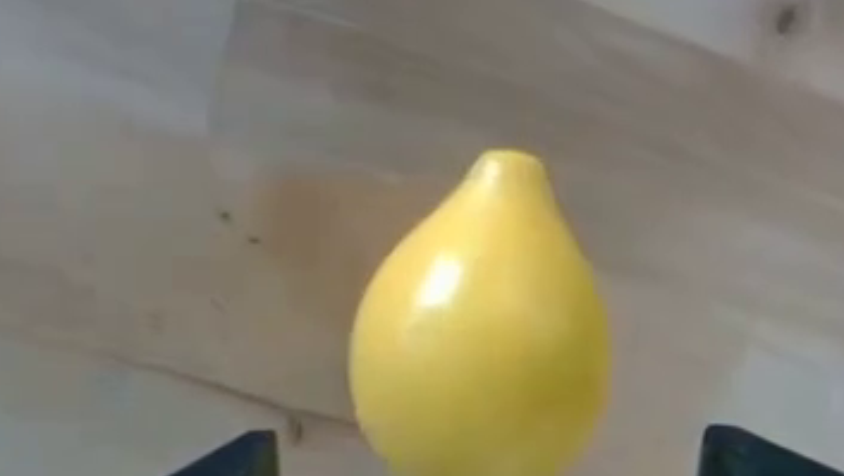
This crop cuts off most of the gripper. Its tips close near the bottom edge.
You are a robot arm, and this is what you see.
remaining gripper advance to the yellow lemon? For the fingertips to be even with the yellow lemon, the arm must advance 13 millimeters.
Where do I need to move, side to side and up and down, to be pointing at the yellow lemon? The in-plane displacement between the gripper axis and the yellow lemon amounts to 4 millimeters left and 15 millimeters up.
